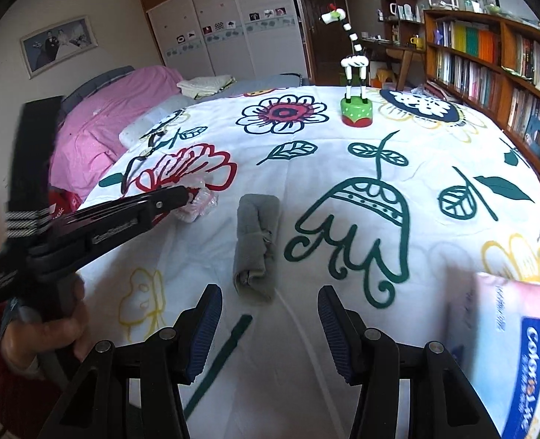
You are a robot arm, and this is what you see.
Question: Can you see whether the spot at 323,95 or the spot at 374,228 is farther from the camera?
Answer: spot at 323,95

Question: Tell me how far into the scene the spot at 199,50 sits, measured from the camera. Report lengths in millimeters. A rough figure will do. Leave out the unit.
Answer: 2748

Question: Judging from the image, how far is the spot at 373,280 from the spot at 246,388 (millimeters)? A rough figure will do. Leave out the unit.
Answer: 110

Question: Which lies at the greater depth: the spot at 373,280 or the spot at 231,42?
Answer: spot at 231,42

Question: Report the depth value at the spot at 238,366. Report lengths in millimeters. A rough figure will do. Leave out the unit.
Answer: 121

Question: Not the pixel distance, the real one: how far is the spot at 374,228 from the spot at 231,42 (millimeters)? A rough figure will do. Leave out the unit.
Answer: 3728

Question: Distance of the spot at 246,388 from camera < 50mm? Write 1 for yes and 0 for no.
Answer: 0

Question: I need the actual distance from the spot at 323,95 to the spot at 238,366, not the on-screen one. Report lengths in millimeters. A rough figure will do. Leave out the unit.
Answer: 415

